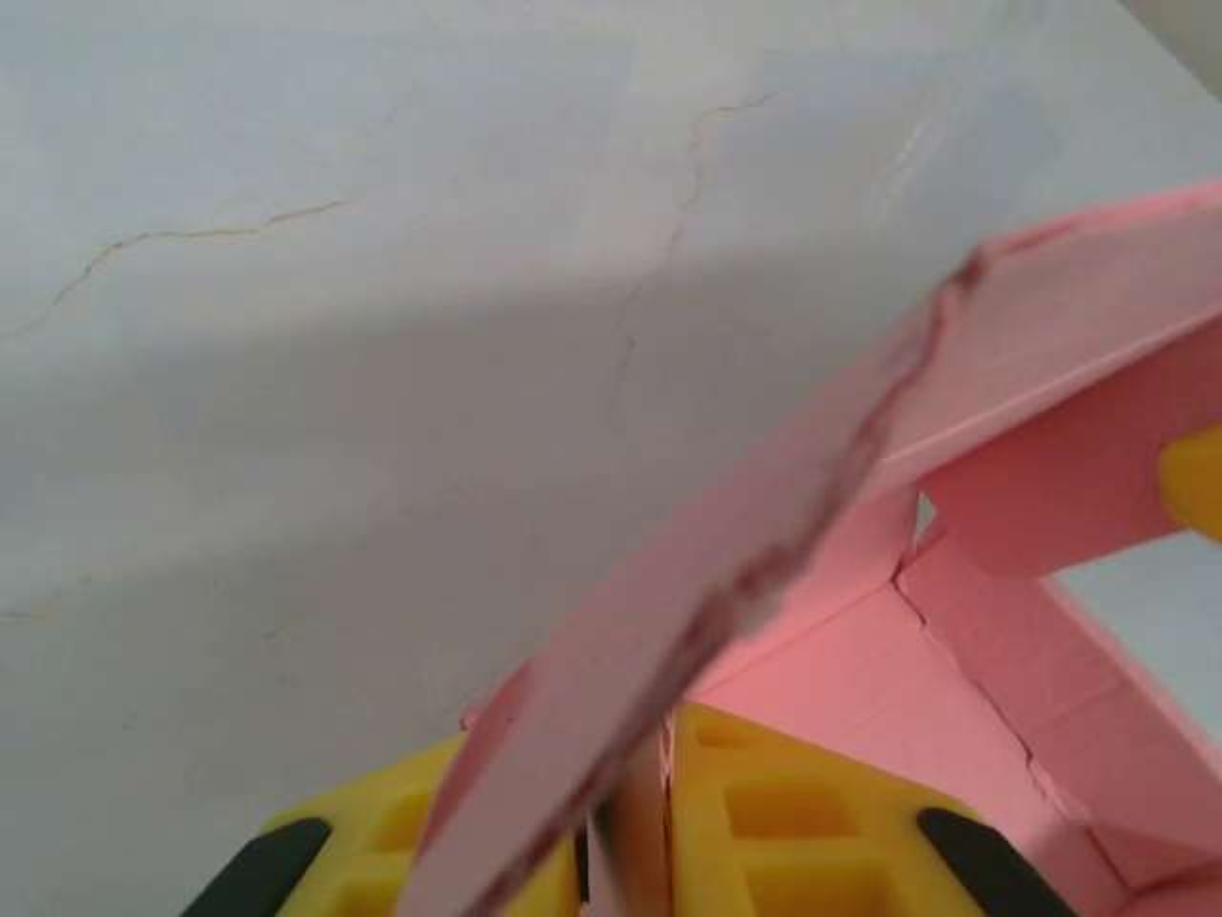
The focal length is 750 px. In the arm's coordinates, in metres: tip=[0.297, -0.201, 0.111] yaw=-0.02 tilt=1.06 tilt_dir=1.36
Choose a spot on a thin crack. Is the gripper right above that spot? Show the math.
Thin crack: pixel (319, 209)
Going straight down, the gripper lands at: (492, 834)
Error right in the picture ≈ -0.074 m
Error up in the picture ≈ 0.184 m
Picture right, in the arm's axes = (cos(yaw), sin(yaw)) = (cos(-0.02), sin(-0.02)) = (1.000, -0.020)
Picture up, in the arm's axes = (-sin(yaw), cos(yaw)) = (0.020, 1.000)
Move = error right × picture right + error up × picture up = -0.074 × (1.000, -0.020) + 0.184 × (0.020, 1.000) = (-0.070, 0.185) m
Target = tip + move = (0.297, -0.201) + (-0.070, 0.185) = (0.227, -0.016) m
Length of the move = √((-0.070)² + 0.185²) = 0.198 m
Lined up (within 0.02 m)? 0.198 ≥ 0.02, so no
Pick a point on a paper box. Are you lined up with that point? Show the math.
Paper box: pixel (923, 654)
Going straight down, the gripper lands at: (492, 834)
Error right in the picture ≈ 0.118 m
Error up in the picture ≈ 0.048 m
Picture right, in the arm's axes = (cos(yaw), sin(yaw)) = (cos(-0.02), sin(-0.02)) = (1.000, -0.020)
Picture up, in the arm's axes = (-sin(yaw), cos(yaw)) = (0.020, 1.000)
Move = error right × picture right + error up × picture up = 0.118 × (1.000, -0.020) + 0.048 × (0.020, 1.000) = (0.119, 0.046) m
Target = tip + move = (0.297, -0.201) + (0.119, 0.046) = (0.416, -0.155) m
Length of the move = √(0.119² + 0.046²) = 0.128 m
Lined up (within 0.02 m)? 0.128 ≥ 0.02, so no
